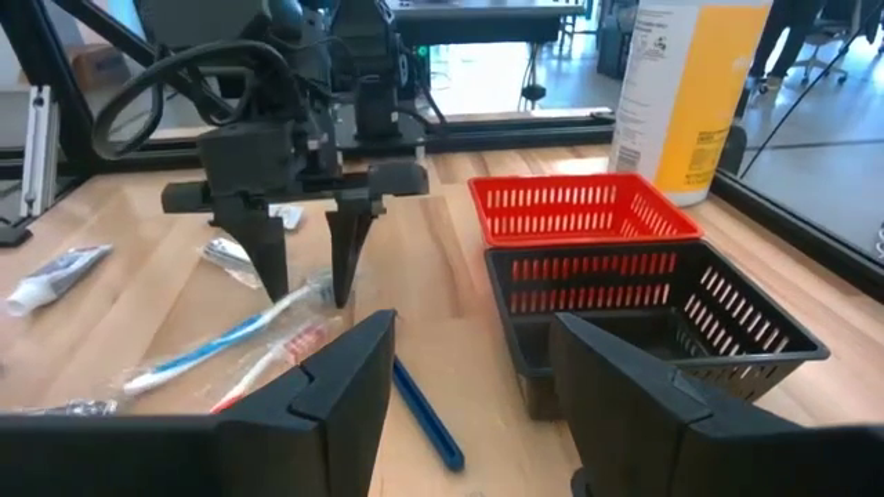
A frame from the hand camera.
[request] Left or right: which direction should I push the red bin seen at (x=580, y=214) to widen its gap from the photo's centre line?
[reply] Right.
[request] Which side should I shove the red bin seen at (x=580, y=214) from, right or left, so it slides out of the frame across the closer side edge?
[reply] Left.
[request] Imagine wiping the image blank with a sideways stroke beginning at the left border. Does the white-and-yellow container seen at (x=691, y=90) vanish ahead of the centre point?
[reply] No.
